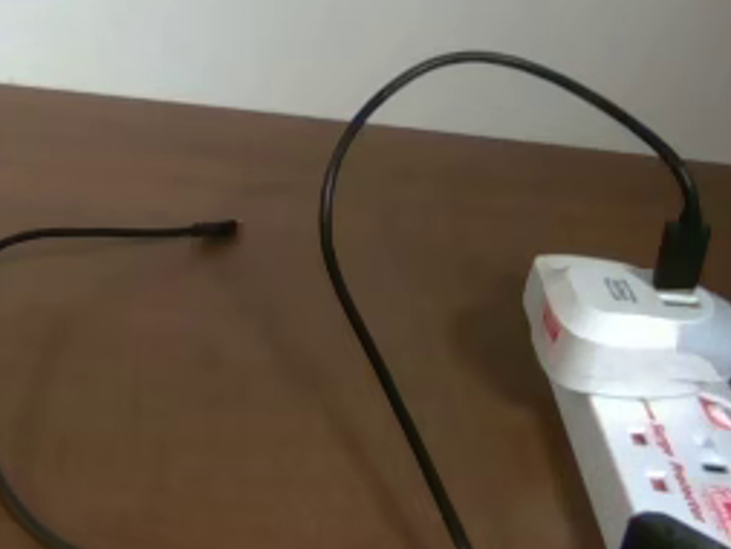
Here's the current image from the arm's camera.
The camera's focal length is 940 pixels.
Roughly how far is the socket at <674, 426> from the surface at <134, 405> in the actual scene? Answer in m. 0.199 meters
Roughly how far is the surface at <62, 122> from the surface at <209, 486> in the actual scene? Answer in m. 0.314 meters
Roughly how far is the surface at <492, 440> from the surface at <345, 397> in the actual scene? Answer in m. 0.059 meters
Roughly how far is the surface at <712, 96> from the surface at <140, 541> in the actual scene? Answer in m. 0.491 meters
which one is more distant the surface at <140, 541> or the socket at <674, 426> the socket at <674, 426>
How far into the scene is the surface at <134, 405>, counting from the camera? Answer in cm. 36.0 centimeters
